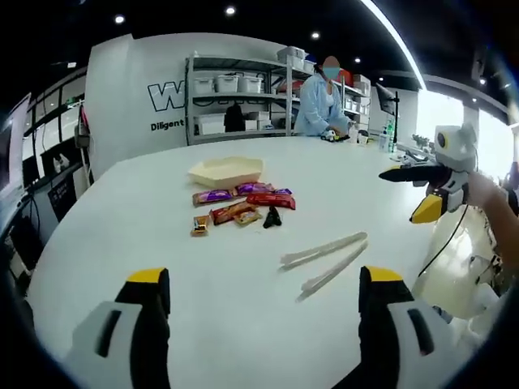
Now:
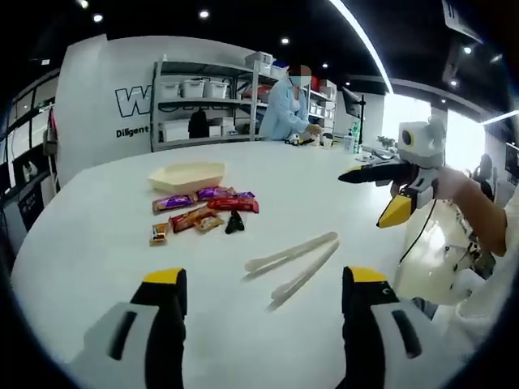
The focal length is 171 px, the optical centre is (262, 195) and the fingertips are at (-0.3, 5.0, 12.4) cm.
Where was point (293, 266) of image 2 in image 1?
[325, 261]
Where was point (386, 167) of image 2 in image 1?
[422, 168]
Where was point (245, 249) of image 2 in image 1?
[281, 243]
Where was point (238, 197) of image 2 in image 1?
[276, 193]
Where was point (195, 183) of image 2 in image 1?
[235, 178]
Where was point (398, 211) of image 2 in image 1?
[430, 209]
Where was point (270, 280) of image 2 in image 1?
[302, 273]
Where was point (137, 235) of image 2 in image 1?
[178, 226]
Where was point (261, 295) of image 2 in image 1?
[292, 287]
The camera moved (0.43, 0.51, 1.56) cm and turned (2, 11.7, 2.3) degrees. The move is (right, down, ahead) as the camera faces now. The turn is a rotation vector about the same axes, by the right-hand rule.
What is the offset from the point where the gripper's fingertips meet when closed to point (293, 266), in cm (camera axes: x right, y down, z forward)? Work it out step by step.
Match in image 1: (325, 261)
Lens distortion: small
Without the rotation = (325, 261) rotated by (-2, -11.7, -2.3) degrees = (291, 262)
Shift in y = 262 − 266 = -4 px, too small to triangulate
Depth by eye ≈ 18.7 cm
Right of the camera ≈ 3.7 cm
Down from the camera ≈ 8.4 cm
Offset = (right, down, depth) − fingertips = (3.7, 8.4, 18.7) − (-0.3, 5.0, 12.4) = (4.0, 3.4, 6.3) cm
If I closed now, would that point be between the fingertips? no
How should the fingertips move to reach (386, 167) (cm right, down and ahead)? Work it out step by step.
Match in image 1: (422, 168)
Lens distortion: too large to triangulate
Depth by eye ≈ 22.8 cm
Right of the camera ≈ 20.6 cm
Down from the camera ≈ -4.6 cm
Offset = (right, down, depth) − fingertips = (20.6, -4.6, 22.8) − (-0.3, 5.0, 12.4) = (20.9, -9.6, 10.4) cm
If I closed now, would that point be between the fingertips? no
